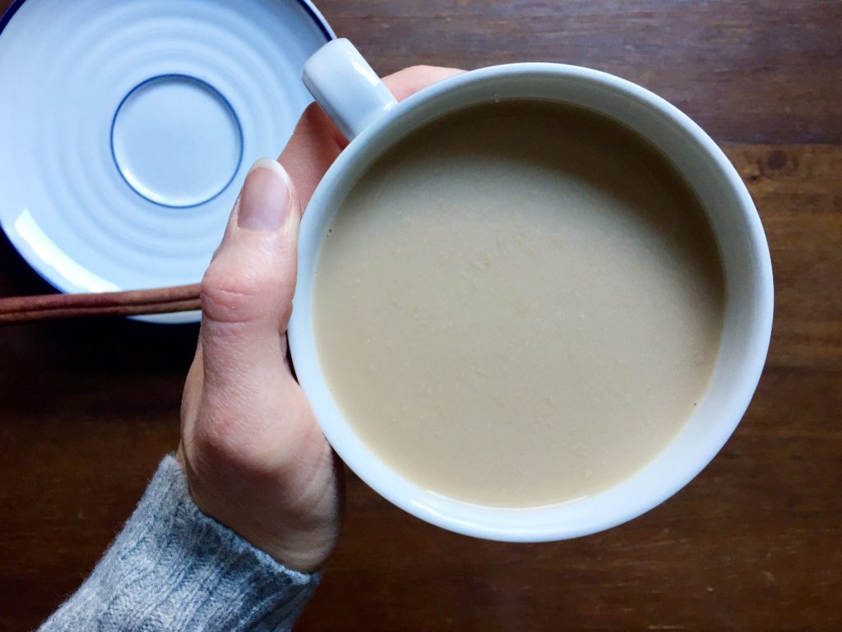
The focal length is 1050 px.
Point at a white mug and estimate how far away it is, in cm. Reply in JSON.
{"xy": [622, 107], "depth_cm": 22.0}
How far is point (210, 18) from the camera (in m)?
0.299
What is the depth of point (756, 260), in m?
0.215
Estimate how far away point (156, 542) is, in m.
0.255
